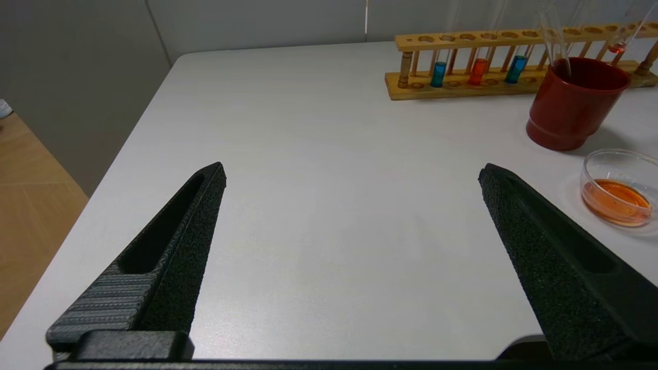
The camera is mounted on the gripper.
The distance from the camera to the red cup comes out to 31.5 cm.
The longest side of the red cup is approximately 9.7 cm.
